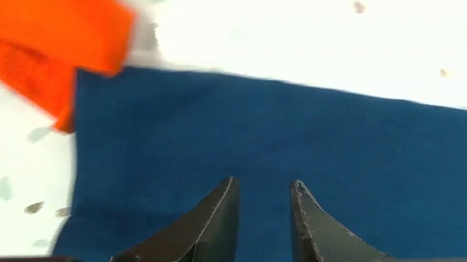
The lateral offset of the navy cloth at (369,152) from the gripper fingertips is 6 cm right.
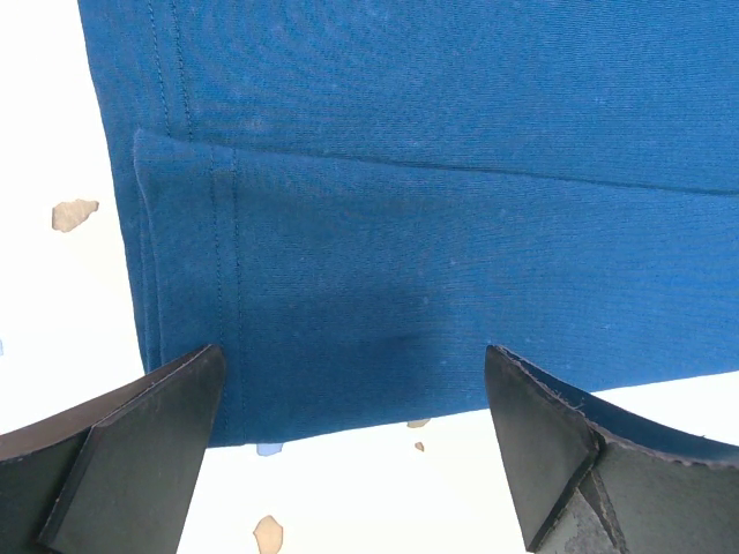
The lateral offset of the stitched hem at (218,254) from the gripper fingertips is 4 cm left.
